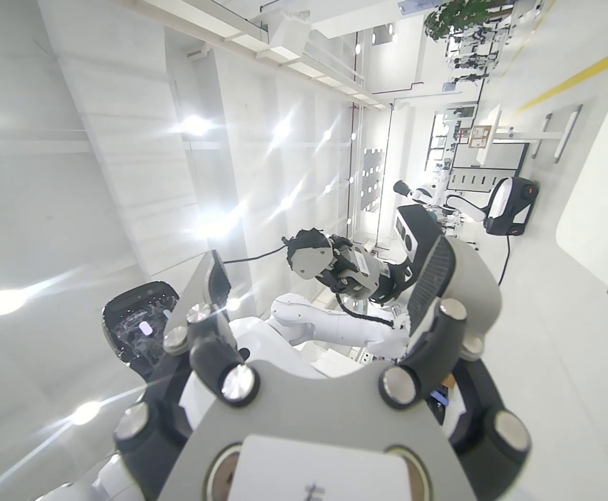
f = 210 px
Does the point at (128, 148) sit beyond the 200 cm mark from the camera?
yes
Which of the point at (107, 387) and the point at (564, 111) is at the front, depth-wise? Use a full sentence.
Of the point at (107, 387) and the point at (564, 111), the one in front from the camera's view is the point at (564, 111).
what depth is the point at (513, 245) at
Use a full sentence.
The point at (513, 245) lies at roughly 249 cm from the camera.
